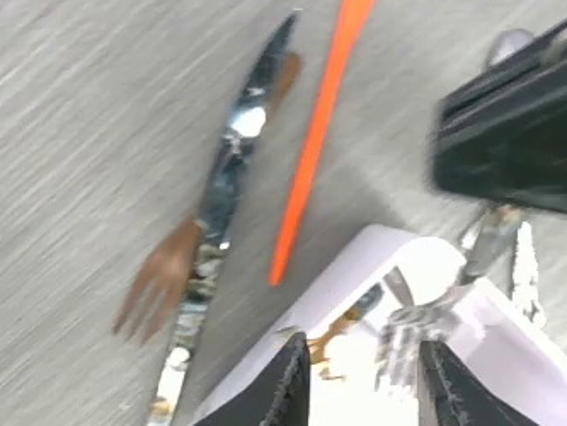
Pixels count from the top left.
Guess how far the point at <402, 118> is from the lens. A rough figure will do. Answer: 344 millimetres.
Guess how far the point at <157, 7> is from the lens. A rough figure will do. Answer: 343 millimetres.
Guess how far the point at <164, 312> is from the lens. A rough figure will do. Answer: 347 millimetres.
